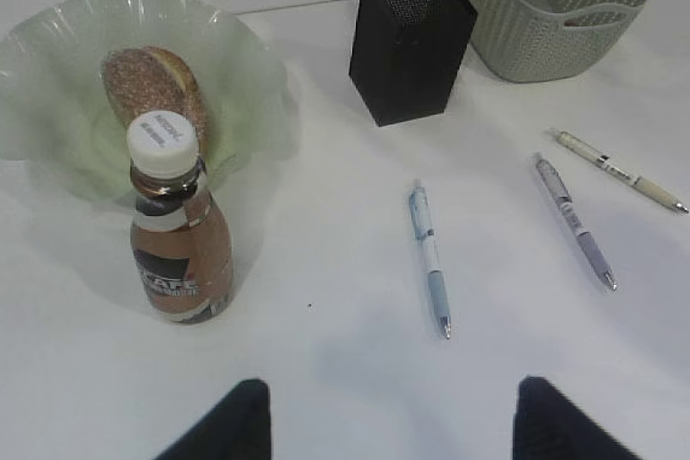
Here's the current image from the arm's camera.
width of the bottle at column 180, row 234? 1.9 in
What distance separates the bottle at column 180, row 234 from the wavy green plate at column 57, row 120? 8.6 in
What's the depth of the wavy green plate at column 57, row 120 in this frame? 18.4 in
